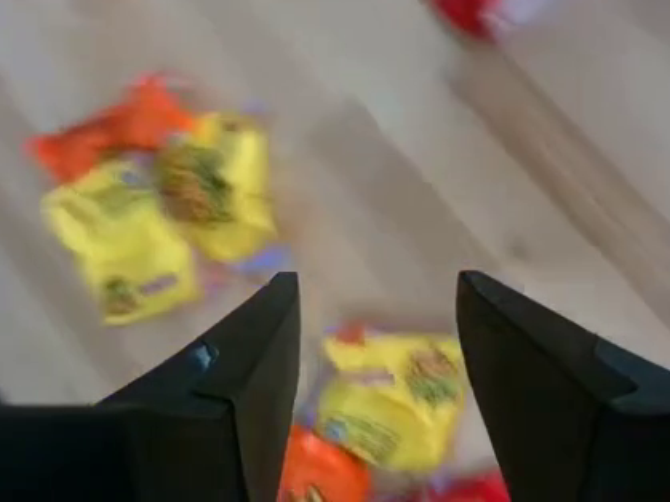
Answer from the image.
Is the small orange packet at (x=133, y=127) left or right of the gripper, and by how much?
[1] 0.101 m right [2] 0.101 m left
[2]
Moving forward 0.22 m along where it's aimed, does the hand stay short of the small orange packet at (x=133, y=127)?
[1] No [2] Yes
[1]
